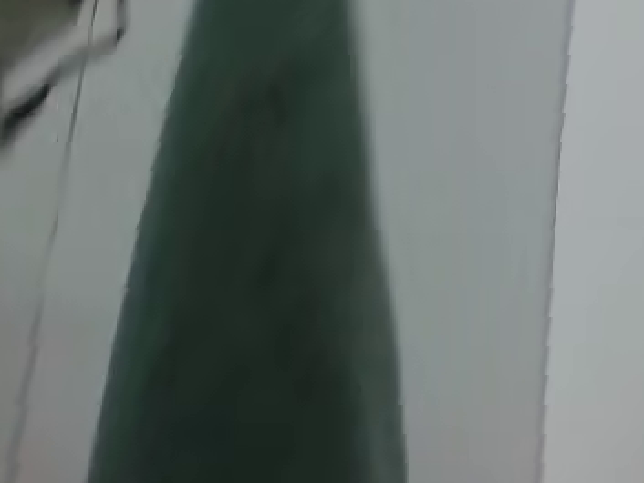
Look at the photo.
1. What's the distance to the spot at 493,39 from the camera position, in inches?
Roughly 33.2 inches.
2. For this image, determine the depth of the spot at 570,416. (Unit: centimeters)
Roughly 78.4 centimeters.
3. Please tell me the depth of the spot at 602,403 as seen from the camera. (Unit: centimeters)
It's roughly 75.9 centimeters from the lens.
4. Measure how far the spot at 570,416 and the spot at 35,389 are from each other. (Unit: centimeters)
Just about 36.9 centimeters.
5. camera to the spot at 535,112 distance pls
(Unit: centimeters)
Approximately 84.9 centimeters.
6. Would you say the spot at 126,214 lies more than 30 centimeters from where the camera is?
yes
